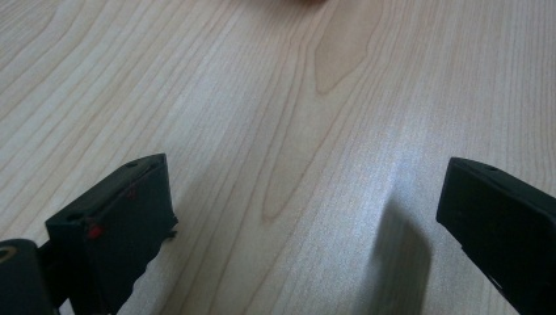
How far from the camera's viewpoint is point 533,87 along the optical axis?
13.3 centimetres

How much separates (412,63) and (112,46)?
0.456 ft

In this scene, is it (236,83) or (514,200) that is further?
(236,83)

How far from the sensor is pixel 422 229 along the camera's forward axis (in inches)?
4.06

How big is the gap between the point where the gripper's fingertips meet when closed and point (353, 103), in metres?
0.040

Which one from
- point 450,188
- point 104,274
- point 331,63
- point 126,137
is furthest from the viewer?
point 331,63

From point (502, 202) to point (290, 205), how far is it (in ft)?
0.202

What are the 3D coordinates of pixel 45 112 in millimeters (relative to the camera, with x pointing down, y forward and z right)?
(-18, 113, -93)

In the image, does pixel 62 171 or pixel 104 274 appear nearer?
pixel 104 274

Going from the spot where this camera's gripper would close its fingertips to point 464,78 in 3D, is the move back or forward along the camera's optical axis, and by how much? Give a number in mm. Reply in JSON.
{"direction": "forward", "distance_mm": 19}

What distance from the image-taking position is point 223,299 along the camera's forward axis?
3.56 inches

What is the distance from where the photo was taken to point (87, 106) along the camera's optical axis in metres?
0.115

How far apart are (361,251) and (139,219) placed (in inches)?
2.82

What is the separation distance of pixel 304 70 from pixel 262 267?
8.5cm

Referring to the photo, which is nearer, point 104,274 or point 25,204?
point 104,274

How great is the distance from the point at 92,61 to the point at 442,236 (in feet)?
0.523

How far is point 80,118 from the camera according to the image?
11.3 centimetres

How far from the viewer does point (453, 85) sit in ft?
0.428

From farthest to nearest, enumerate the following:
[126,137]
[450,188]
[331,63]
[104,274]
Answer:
1. [331,63]
2. [126,137]
3. [450,188]
4. [104,274]

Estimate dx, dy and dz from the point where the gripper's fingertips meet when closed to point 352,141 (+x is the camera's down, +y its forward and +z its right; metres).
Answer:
(-0.014, 0.002, 0.021)

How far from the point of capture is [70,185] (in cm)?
10.2

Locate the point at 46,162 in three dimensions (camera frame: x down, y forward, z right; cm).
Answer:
(0.2, 10.5, -8.6)

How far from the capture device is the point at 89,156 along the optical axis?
0.350 feet

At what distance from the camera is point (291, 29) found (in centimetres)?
13.8

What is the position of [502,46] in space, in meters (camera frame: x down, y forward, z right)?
(-0.056, 0.143, 0.114)

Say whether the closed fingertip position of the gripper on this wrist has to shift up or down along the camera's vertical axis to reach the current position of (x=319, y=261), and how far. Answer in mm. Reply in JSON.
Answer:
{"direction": "down", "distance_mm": 28}

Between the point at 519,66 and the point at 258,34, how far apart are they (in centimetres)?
12.8
